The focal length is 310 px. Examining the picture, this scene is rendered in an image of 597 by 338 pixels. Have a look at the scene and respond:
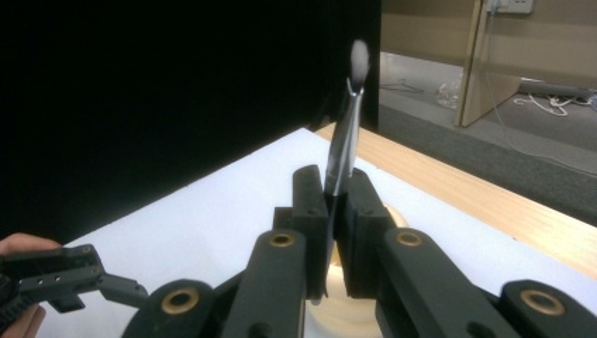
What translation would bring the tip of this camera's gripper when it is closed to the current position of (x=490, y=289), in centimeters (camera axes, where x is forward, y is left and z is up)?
(18.7, -18.1, -11.2)

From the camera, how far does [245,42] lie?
41.79 inches

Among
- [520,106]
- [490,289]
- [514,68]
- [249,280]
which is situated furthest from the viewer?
[520,106]

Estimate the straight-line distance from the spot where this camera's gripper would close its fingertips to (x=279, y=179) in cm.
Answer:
37.9

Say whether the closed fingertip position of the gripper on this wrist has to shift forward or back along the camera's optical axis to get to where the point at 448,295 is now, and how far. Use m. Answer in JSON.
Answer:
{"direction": "back", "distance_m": 0.061}

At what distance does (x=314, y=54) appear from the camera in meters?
1.286

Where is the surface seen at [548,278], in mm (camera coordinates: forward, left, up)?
(299, -247, -108)

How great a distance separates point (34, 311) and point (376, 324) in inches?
10.97

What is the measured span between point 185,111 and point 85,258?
83.0 cm

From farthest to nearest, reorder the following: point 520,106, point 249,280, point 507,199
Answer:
point 520,106 → point 507,199 → point 249,280

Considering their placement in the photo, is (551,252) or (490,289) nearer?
(490,289)

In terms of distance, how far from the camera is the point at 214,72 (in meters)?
1.019

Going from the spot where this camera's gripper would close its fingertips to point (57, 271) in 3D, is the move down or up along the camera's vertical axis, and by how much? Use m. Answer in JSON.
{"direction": "down", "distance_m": 0.068}

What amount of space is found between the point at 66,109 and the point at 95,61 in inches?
5.65

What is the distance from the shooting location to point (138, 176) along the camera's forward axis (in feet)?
3.134

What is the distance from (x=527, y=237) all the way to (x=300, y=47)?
1.067 meters

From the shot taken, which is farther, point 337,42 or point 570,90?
point 570,90

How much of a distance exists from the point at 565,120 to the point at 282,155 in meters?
1.855

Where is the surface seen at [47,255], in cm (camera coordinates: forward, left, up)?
(21.9, 18.1, -6.3)

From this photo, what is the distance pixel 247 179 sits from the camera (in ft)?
1.642

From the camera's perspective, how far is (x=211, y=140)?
1095 mm

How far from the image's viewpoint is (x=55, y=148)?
792 millimetres

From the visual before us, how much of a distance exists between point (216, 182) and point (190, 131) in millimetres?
585

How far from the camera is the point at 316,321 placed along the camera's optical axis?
0.982 feet

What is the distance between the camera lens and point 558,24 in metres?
1.234

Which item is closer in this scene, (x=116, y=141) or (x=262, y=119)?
(x=116, y=141)

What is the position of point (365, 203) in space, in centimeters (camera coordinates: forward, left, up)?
(8.1, -1.8, -0.9)
